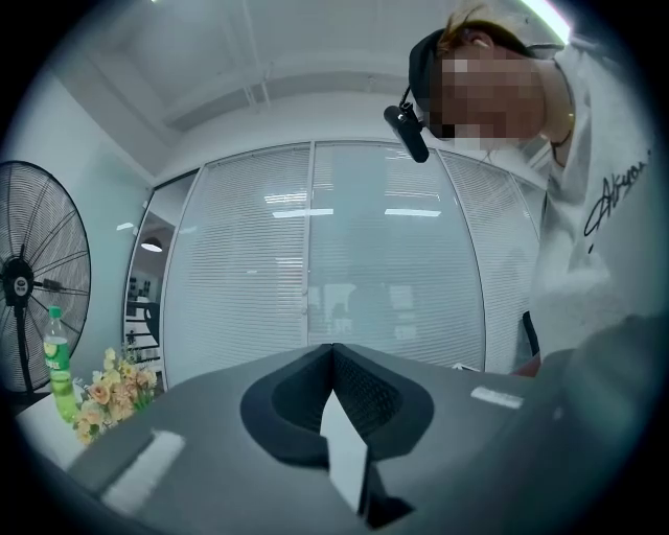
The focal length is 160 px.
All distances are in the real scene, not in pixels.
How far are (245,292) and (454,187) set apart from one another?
67.13 inches

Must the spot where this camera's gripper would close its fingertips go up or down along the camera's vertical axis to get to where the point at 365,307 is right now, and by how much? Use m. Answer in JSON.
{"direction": "down", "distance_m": 0.166}

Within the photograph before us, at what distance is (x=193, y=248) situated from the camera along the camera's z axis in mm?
917

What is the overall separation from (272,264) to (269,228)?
249 millimetres

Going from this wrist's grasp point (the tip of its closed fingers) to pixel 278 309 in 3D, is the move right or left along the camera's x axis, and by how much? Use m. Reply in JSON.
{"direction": "left", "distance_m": 0.320}

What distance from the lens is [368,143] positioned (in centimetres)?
114.2

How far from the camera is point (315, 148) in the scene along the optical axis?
44.19 inches

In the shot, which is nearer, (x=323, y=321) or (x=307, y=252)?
(x=323, y=321)

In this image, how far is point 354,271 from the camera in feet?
2.810

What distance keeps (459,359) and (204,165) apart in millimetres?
2599

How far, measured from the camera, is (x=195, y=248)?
0.918 meters

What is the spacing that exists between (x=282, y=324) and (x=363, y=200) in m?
0.900

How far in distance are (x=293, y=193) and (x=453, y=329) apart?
1339 millimetres

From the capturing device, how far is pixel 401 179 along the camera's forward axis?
103.2 cm

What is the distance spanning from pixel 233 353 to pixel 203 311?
337mm

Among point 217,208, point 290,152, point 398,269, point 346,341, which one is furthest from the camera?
point 290,152

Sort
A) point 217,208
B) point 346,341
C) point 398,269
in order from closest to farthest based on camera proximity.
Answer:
point 346,341
point 398,269
point 217,208

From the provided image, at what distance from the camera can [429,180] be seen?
103.8 centimetres

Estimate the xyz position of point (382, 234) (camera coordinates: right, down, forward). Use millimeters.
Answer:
(277, -190, 912)

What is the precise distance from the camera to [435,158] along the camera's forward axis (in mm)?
1117

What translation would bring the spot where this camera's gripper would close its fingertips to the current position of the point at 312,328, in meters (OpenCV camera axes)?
(-0.132, 0.272, 0.669)

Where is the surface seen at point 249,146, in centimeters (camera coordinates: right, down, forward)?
(-81.0, -112.1, 115.2)

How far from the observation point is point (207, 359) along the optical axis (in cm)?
73.3

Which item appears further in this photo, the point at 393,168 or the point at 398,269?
the point at 393,168

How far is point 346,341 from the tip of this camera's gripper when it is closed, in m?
0.731

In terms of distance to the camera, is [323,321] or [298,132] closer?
[323,321]

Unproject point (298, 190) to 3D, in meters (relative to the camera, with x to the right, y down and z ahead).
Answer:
(-0.260, -0.525, 1.014)
